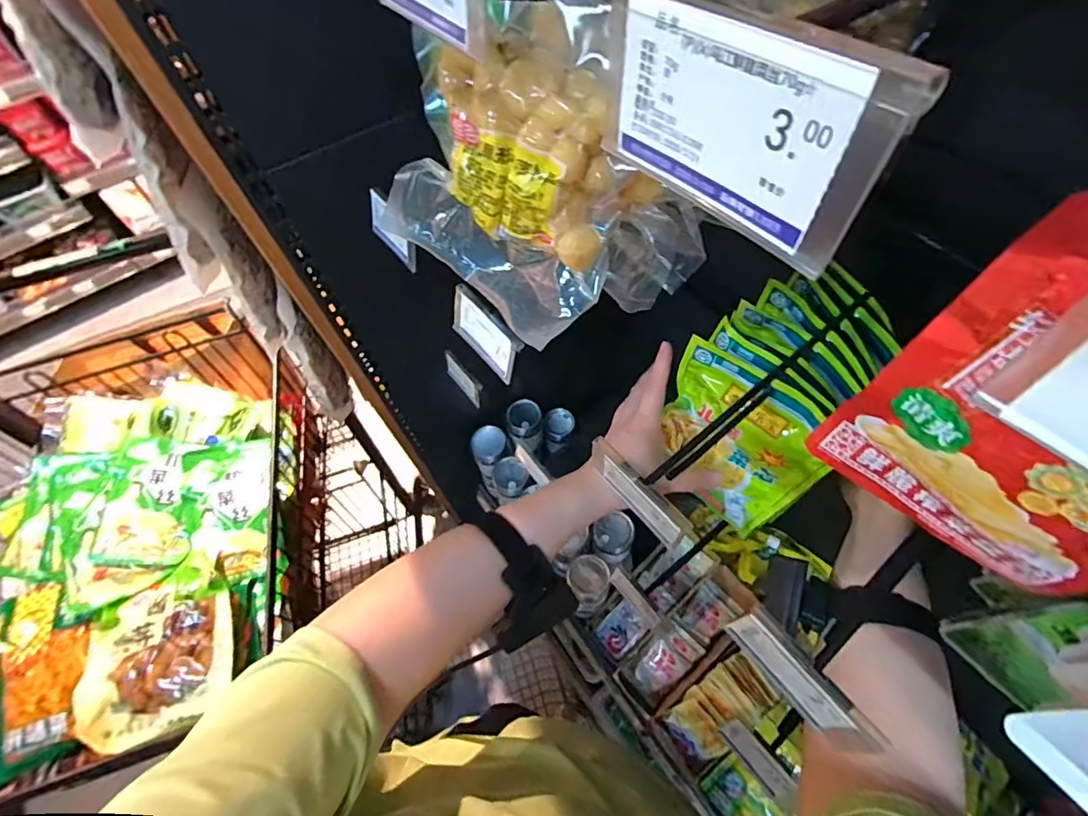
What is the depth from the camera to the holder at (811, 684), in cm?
26.3
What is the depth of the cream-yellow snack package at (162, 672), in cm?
56.0
